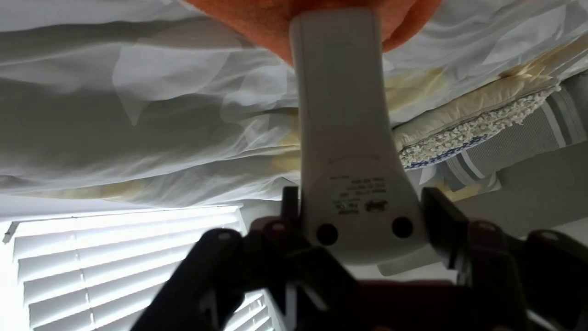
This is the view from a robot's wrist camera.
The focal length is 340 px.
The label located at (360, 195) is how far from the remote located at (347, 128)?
About 3.6 cm.
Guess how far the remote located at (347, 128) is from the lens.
About 16.7 cm.
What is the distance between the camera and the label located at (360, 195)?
About 15.0 cm.
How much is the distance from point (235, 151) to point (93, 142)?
About 21.1 cm.
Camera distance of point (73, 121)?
About 29.3 cm.
